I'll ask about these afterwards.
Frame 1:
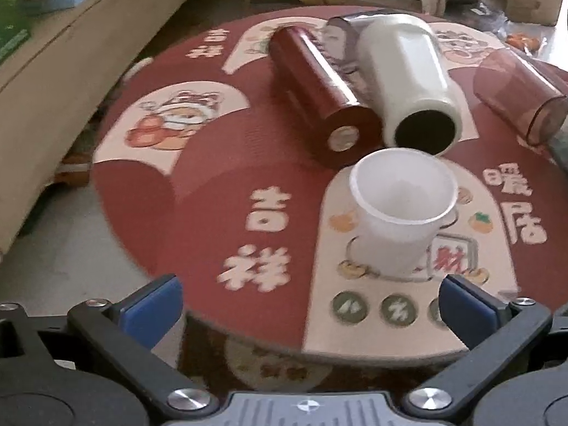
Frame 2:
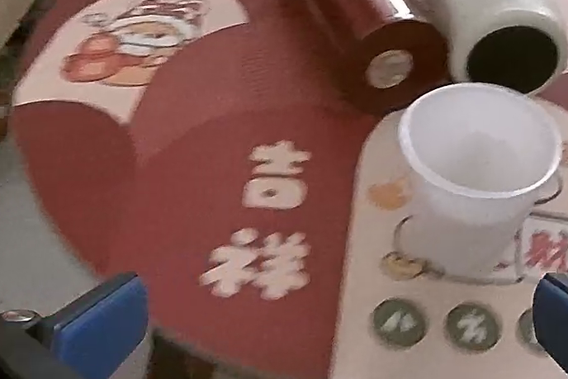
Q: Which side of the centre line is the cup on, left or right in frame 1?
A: Right
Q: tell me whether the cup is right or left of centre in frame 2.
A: Right
